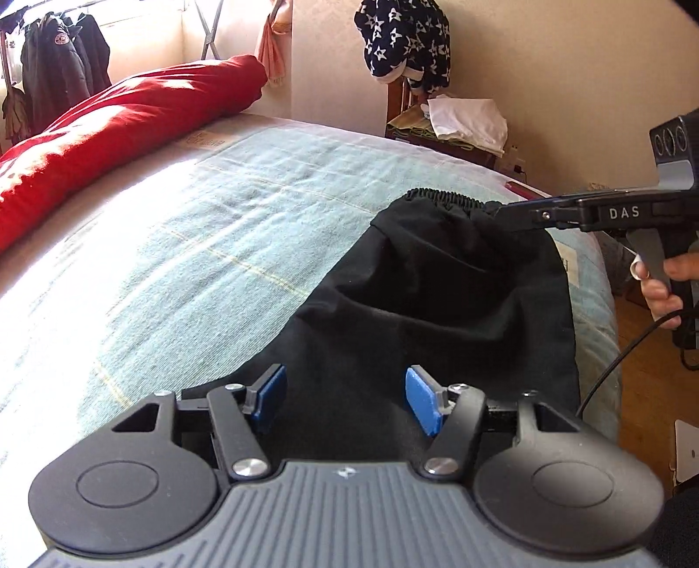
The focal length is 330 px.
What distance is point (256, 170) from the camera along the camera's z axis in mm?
446

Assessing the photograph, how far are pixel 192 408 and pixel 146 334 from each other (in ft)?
0.594

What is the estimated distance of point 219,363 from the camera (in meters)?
0.217

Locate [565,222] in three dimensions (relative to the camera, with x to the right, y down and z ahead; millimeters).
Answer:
(140, -46, 170)

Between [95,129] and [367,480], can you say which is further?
[95,129]

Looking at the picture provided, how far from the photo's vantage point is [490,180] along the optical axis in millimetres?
504

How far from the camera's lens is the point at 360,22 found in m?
0.847

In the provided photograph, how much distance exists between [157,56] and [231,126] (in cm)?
205.2

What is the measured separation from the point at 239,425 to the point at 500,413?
0.239ft

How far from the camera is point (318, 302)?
9.25 inches

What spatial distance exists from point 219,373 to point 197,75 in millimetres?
703

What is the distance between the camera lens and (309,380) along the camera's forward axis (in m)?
0.204

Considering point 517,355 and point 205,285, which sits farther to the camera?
point 205,285

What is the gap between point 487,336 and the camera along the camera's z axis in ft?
0.751

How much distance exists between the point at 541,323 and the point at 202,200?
40.6cm

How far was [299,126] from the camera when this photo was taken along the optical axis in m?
0.627

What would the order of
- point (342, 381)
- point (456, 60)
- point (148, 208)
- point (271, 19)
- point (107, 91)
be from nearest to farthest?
point (342, 381)
point (148, 208)
point (107, 91)
point (456, 60)
point (271, 19)

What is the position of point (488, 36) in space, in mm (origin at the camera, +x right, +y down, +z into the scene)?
(589, -1068, 928)

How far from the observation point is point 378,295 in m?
0.236

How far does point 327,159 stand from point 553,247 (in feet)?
1.170

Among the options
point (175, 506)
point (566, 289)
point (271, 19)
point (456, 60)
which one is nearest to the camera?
point (175, 506)

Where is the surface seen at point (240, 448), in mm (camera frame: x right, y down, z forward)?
(-25, 36, 67)

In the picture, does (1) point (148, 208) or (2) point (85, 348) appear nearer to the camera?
(2) point (85, 348)
